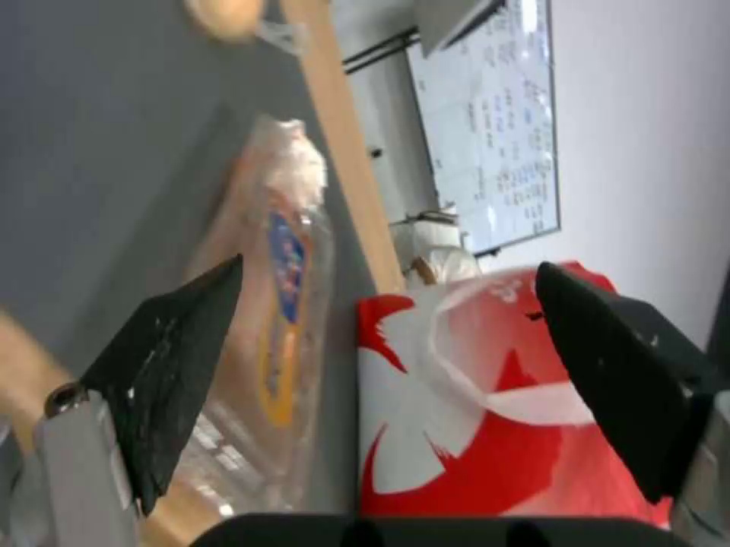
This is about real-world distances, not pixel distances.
The distance separating the spot at column 366, row 33 and the spot at column 592, row 194 is roughly 7 ft.
The vector from the spot at column 499, row 172 to the spot at column 451, row 317 has a length of 10 ft.
Looking through the camera, the spot at column 479, row 198 is about 11 ft away.
The spot at column 592, row 194 has a depth from the camera of 10 ft.
The camera sees the spot at column 366, row 33 at a depth of 9 ft.
Depth comparison of the spot at column 605, row 496 and the spot at column 646, row 186: the farther is the spot at column 646, row 186.
